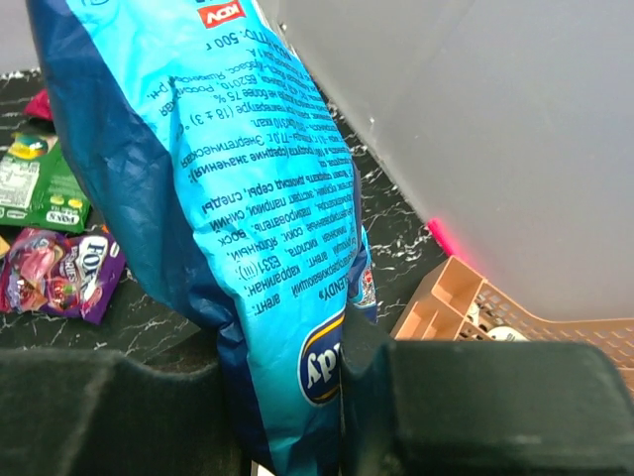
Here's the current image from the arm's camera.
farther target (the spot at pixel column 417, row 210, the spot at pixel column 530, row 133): the spot at pixel column 417, row 210
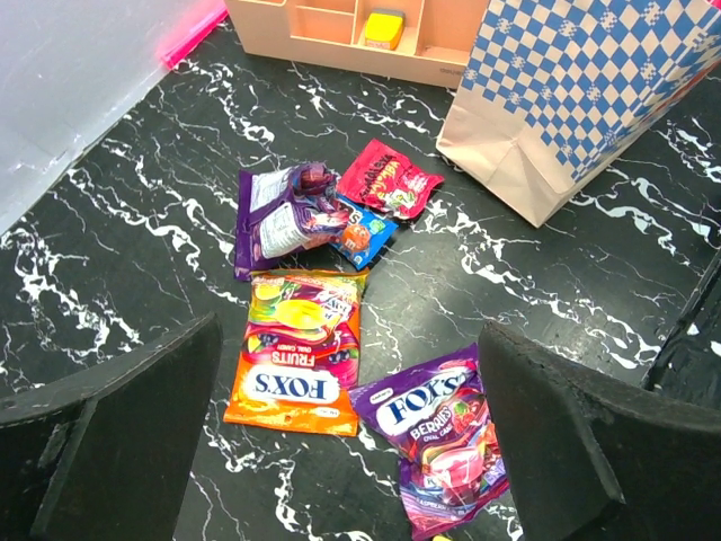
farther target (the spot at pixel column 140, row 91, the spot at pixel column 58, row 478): the spot at pixel column 140, row 91
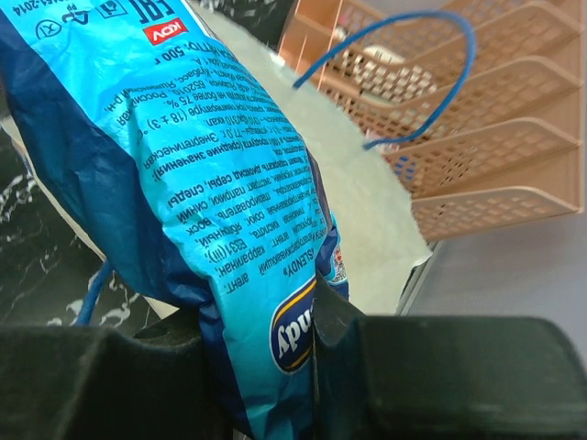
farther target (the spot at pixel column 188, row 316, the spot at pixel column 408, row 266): the spot at pixel column 408, row 266
